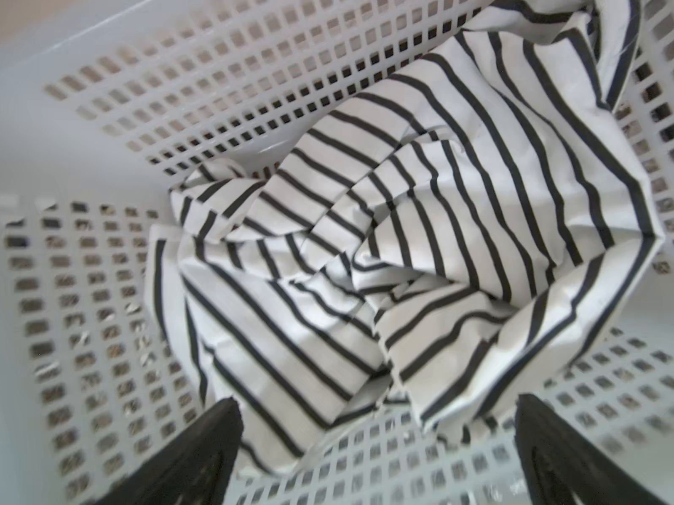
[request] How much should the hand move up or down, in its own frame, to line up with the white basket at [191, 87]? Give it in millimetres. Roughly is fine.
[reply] up 94 mm
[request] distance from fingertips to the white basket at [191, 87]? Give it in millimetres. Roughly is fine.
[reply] 189 mm
